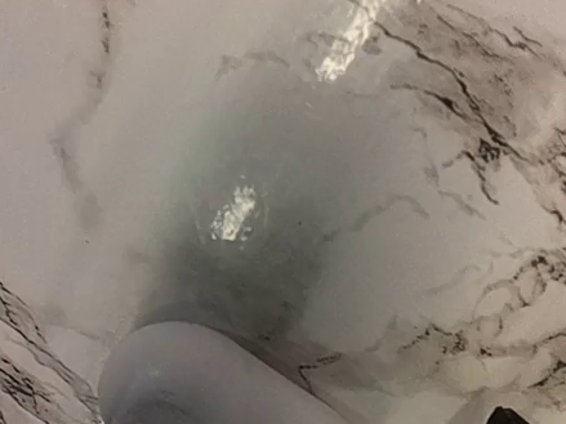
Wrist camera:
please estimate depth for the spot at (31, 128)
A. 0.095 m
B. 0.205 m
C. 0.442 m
A

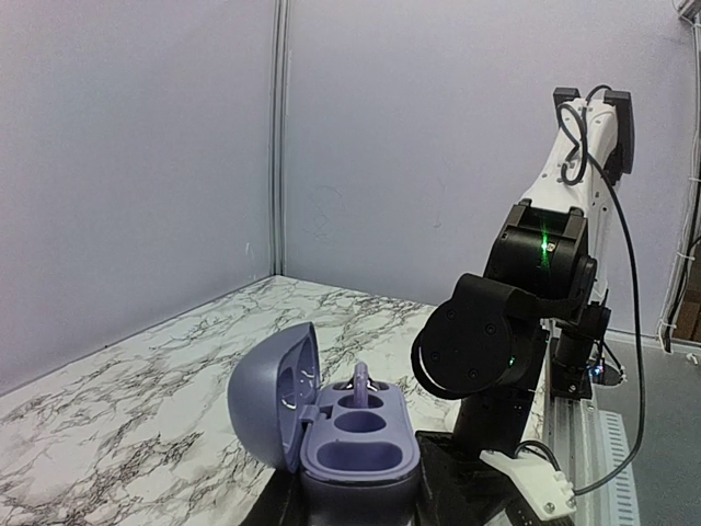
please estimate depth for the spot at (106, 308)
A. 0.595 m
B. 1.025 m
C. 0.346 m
A

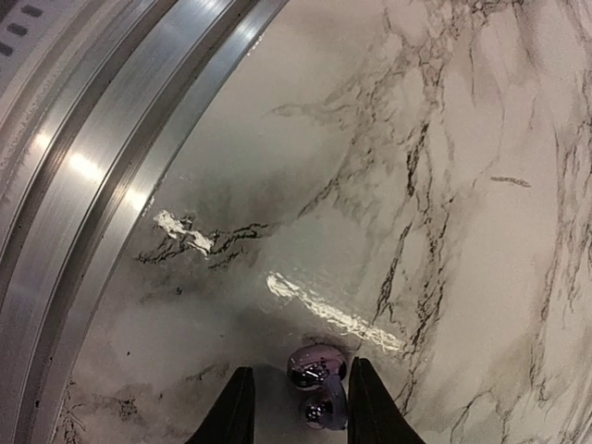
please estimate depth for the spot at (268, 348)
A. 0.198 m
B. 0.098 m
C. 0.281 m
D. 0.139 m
B

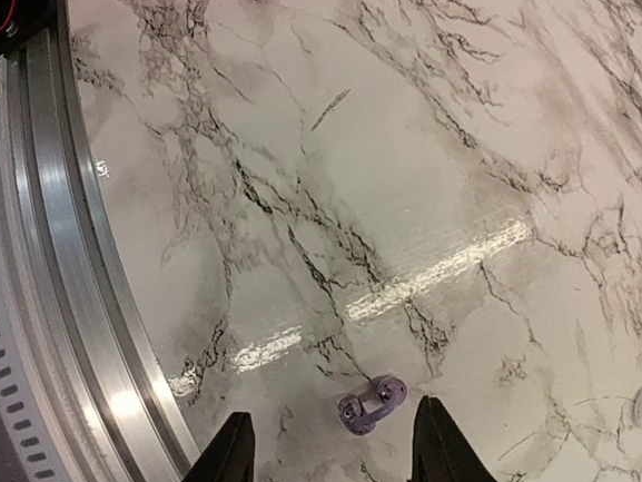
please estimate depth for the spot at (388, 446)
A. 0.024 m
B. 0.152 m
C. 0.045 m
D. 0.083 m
B

